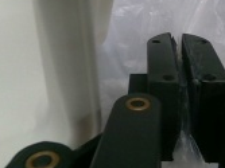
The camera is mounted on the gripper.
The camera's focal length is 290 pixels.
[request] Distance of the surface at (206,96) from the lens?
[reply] 7.6 centimetres
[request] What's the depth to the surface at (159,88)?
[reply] 7.9 centimetres
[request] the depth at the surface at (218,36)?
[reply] 11.6 centimetres
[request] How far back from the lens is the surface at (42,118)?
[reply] 10.9 centimetres
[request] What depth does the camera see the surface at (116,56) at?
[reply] 11.0 centimetres
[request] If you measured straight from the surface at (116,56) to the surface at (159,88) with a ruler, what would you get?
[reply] 3.5 centimetres
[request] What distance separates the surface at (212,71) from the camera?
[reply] 7.9 centimetres
